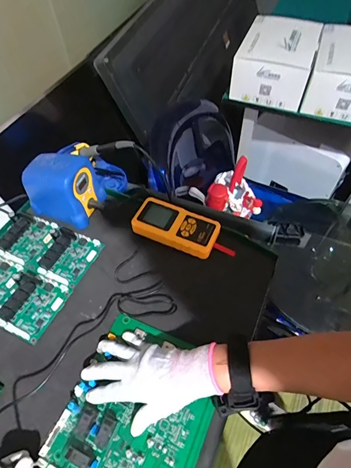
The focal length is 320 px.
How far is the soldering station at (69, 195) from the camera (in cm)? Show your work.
Endpoints: (25, 190), (105, 190)
True size ≈ 14.1 cm
Size in the image = 105 - 25 = 80 px
Distance = focal length * true size / size in the image = 320 * 14.1 / 80 = 56.4 cm
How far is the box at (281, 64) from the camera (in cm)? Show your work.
Endpoints: (284, 17), (265, 107)
True size ≈ 27.4 cm
Size in the image = sqrt((284 - 265)^2 + (107 - 17)^2) = 92 px
Distance = focal length * true size / size in the image = 320 * 27.4 / 92 = 95.3 cm
